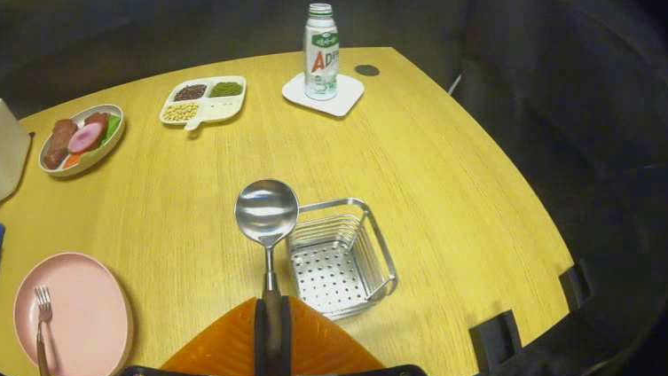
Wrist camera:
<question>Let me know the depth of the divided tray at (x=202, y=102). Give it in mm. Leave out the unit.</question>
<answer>500</answer>
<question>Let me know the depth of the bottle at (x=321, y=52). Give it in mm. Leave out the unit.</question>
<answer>439</answer>
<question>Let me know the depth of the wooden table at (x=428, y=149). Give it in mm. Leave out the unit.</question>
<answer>462</answer>
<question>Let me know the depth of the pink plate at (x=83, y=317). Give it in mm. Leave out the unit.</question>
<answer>211</answer>
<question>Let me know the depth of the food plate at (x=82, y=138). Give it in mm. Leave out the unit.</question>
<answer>391</answer>
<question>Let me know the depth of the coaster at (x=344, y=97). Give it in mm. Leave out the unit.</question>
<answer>533</answer>
